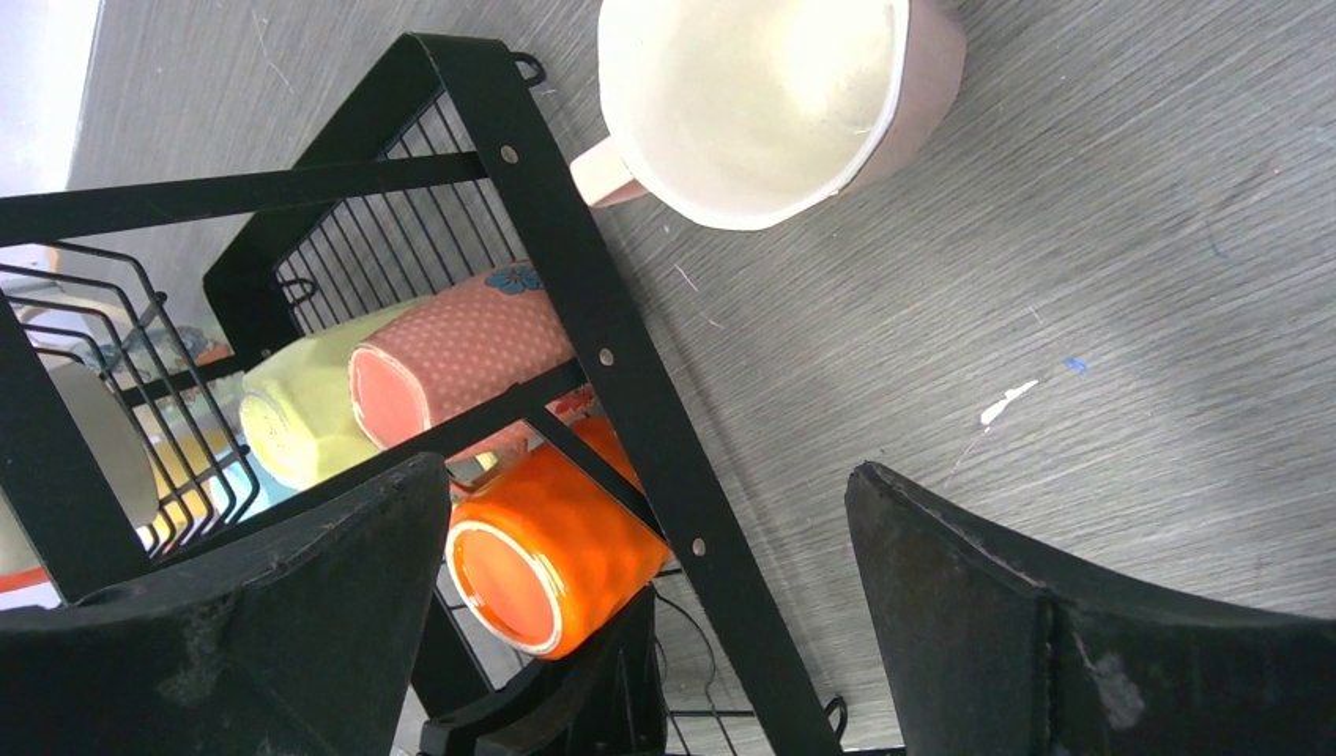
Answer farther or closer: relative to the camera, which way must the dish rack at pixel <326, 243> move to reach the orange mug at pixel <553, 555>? closer
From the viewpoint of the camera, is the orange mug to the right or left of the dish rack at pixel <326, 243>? right
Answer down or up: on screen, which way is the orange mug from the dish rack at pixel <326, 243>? down
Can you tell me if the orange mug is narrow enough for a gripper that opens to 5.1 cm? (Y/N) N
